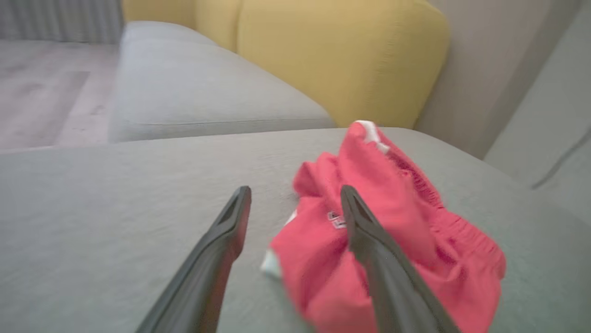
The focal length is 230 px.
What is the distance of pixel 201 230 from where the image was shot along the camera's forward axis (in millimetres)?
185

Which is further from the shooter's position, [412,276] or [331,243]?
[331,243]

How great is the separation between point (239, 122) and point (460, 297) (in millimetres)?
494

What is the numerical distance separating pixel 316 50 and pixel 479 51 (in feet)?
1.609

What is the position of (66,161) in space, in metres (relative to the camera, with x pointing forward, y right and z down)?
(0.232, -0.246, -0.016)

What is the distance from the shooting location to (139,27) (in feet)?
4.937

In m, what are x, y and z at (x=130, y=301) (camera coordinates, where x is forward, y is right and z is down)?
(0.133, -0.101, 0.076)

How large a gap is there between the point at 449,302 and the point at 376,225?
8.5cm

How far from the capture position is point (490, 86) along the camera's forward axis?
62.9 centimetres

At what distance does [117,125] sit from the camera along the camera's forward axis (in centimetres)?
44.6

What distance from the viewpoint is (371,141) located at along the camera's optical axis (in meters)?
0.176

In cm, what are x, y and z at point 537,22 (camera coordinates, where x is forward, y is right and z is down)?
(52.1, 60.9, -38.8)

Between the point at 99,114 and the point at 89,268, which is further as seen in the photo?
the point at 99,114

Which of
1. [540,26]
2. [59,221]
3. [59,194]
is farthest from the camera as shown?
[540,26]

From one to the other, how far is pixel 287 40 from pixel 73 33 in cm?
306.3

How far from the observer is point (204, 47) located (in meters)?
1.109

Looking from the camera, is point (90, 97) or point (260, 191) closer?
point (260, 191)

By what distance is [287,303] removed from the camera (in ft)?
0.496

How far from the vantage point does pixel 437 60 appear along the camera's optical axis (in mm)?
662

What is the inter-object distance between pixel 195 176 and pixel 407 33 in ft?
2.076

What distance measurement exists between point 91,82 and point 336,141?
1.885 metres

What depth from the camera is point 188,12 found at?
2121 mm

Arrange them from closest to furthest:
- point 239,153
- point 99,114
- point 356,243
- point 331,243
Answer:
point 356,243 < point 331,243 < point 239,153 < point 99,114
